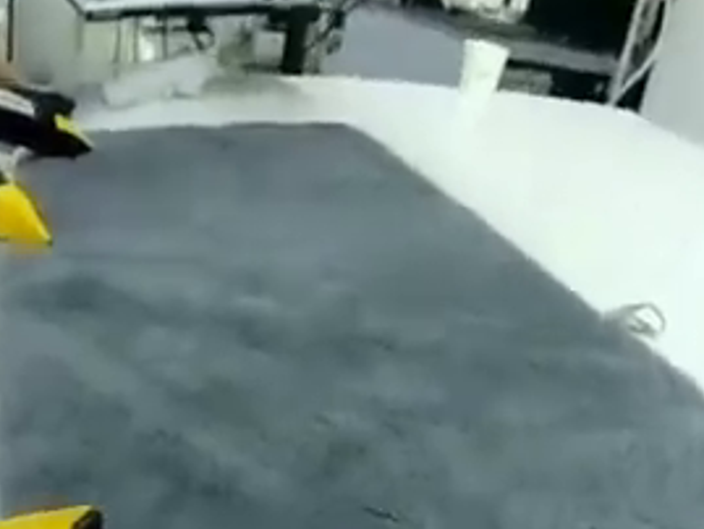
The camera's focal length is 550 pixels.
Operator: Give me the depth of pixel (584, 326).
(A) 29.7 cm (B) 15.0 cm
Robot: A
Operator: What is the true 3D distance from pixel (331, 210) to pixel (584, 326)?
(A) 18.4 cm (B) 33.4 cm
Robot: A
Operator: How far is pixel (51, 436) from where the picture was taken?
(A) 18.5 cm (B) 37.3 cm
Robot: A
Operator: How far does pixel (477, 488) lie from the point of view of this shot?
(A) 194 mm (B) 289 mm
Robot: A
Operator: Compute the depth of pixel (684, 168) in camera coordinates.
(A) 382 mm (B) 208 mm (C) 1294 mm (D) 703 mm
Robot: D
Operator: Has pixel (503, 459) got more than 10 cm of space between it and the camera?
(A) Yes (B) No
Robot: A
